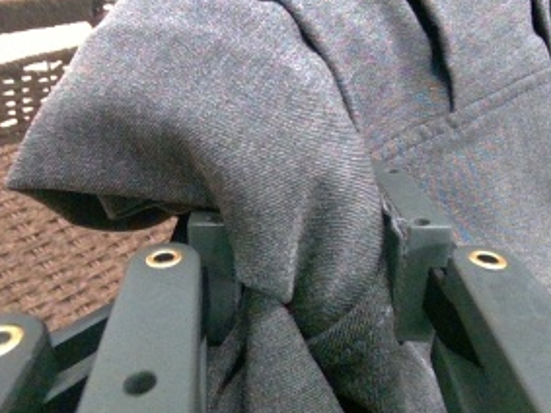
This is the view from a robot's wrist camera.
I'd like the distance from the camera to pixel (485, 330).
61 mm.
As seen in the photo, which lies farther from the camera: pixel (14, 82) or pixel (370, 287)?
Pixel (14, 82).
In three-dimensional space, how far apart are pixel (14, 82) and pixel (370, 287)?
342 mm.
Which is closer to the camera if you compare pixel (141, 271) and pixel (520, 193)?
Pixel (141, 271).
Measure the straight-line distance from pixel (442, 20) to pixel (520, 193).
68 mm.
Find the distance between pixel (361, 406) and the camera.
92 mm.
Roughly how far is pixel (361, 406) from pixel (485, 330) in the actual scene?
42 mm.
